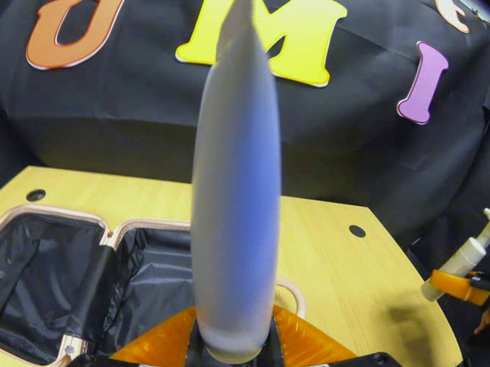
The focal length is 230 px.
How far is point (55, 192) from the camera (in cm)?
42.3
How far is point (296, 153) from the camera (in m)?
0.54
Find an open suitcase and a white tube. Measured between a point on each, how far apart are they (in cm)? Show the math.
Open suitcase: pixel (62, 285), depth: about 21.8 cm
White tube: pixel (236, 219), depth: about 7.0 cm
Difference in the image plane: about 24.6 cm
Depth difference = 21.8 - 7.0 = 14.8 cm
Total distance = sqrt(difference in the image plane^2 + depth difference^2) = sqrt(24.6^2 + 14.8^2) = 28.7 cm
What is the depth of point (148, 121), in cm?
45.5
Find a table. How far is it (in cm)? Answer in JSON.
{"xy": [352, 278], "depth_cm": 41.7}
